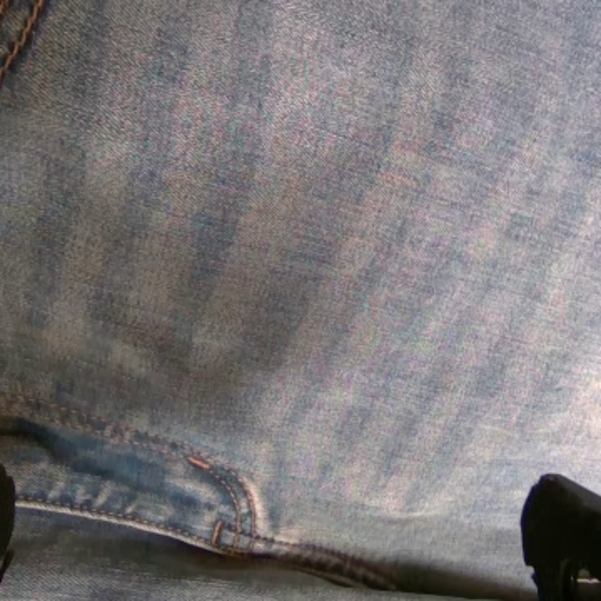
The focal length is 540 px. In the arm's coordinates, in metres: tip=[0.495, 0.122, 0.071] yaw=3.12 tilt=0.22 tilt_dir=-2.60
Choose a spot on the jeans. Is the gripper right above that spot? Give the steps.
Jeans: at (294, 266)
Spot straight below the gripper: (226, 331)
Offset right in the image: about 0.021 m
Offset up in the image: about 0.020 m
Image right, in the arm's axes = (cos(yaw), sin(yaw)) = (cos(3.12), sin(3.12)) = (-1.000, 0.022)
Image up, in the arm's axes = (-sin(yaw), cos(yaw)) = (-0.022, -1.000)
Move = offset right * image right + offset up * image up = 0.021 * (-1.000, 0.022) + 0.020 * (-0.022, -1.000) = (-0.021, -0.020) m
New position = tip + move = (0.495, 0.122) + (-0.021, -0.020) = (0.474, 0.102) m
Length of the move = sqrt((-0.021)^2 + (-0.020)^2) = 0.029 m
Lined up (within 0.02 m)? 0.029 >= 0.02, so no
